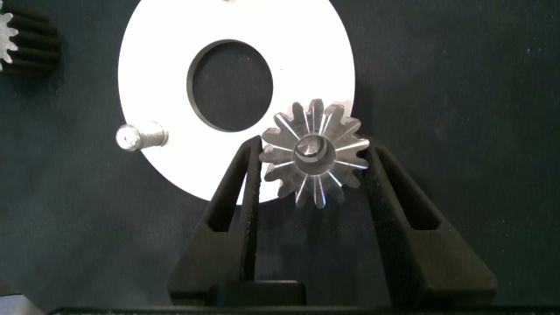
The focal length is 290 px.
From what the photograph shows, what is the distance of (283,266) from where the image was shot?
182mm

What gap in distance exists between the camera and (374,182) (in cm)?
9.9

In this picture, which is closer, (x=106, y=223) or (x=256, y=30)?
(x=256, y=30)

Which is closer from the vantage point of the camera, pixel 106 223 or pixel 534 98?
pixel 534 98

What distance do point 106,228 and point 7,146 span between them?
92 mm

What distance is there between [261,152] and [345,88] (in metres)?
0.067

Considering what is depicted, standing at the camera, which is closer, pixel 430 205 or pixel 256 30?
pixel 430 205

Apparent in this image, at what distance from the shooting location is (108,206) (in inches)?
7.67

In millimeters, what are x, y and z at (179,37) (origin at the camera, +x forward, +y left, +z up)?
(158, 58, 68)

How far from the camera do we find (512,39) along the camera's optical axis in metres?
0.141

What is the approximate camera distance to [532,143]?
0.148 meters

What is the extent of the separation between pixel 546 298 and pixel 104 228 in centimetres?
27.9

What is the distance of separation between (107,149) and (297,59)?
13.8 centimetres

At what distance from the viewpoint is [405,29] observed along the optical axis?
147 mm

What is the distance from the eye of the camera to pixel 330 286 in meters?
0.180

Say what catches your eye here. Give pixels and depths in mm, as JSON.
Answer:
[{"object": "gear", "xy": [312, 153], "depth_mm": 109}]

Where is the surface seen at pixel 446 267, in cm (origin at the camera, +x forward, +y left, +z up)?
(6.6, -3.8, -2.6)

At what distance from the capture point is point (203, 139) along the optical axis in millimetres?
166
